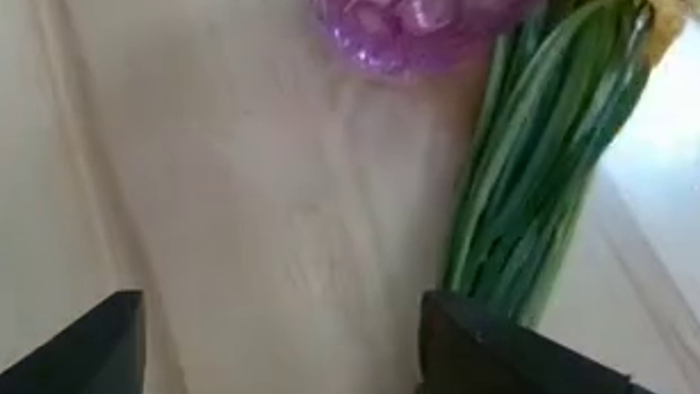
- Tell me by how much pixel (375, 64) is farther from the camera than pixel (49, 392).
- roughly 11.7 centimeters
- I need to know: is pixel (413, 51) over 40 centimeters from the camera? (yes/no)
- no
- Work out how far the point at (543, 187) is from the camera's viewpoint.
- roughly 17.2 centimeters
- What depth would a depth sensor at the camera report for pixel (616, 7)?
- roughly 19.3 centimeters
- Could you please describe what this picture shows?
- A gripper with two dark fingers is over a pale, wood-like surface, with a shiny purple object at the top and a bundle of long green stems or leaves on the right.
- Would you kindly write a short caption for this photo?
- Gripper near green stems and a purple object
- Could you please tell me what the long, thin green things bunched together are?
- They look like a bundle of plant stems or long leaves, possibly artificial.
